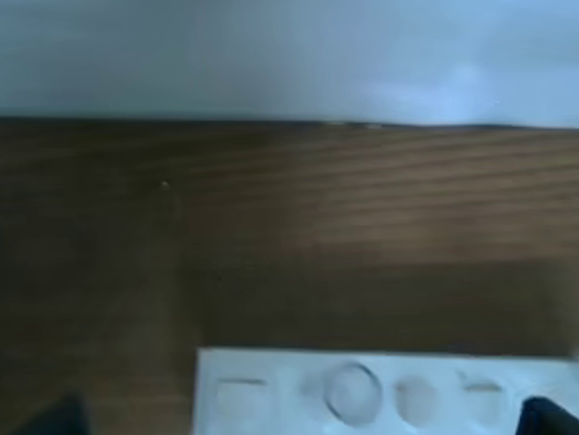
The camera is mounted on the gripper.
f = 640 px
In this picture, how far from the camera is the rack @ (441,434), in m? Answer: Approx. 0.217 m.
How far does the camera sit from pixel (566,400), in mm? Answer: Approx. 221 mm.
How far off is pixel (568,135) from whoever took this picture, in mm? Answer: Approx. 362 mm.
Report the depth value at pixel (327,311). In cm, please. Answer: Approx. 31.9 cm.
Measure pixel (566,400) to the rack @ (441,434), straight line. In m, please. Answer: Approx. 0.046 m.
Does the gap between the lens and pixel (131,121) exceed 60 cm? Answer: No.
